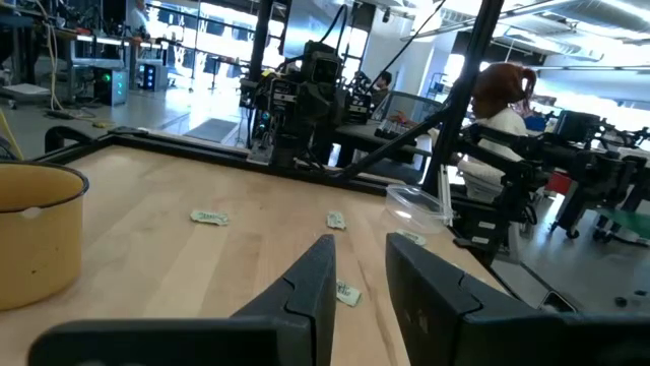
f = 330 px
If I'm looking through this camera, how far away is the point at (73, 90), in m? ~4.065 meters
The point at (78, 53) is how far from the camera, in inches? ~163.8 inches
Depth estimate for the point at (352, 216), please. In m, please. ~0.643 meters
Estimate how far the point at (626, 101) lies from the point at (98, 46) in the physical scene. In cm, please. ~702.7 centimeters
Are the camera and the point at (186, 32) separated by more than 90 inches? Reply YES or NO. YES
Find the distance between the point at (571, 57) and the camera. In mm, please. ~4617 millimeters
